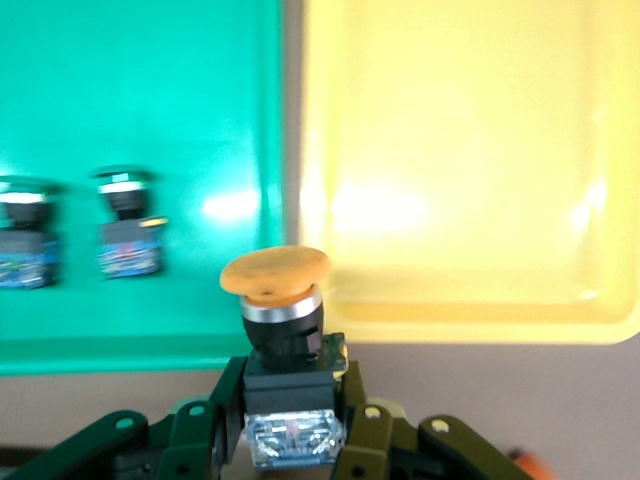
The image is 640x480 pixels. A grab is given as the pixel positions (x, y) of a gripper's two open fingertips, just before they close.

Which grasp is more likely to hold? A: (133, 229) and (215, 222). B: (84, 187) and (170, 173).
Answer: B

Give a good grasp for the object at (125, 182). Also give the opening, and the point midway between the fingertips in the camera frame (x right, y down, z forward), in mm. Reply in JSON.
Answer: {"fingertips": [[98, 227], [179, 219]], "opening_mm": 60, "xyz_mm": [-137, -13, 287]}

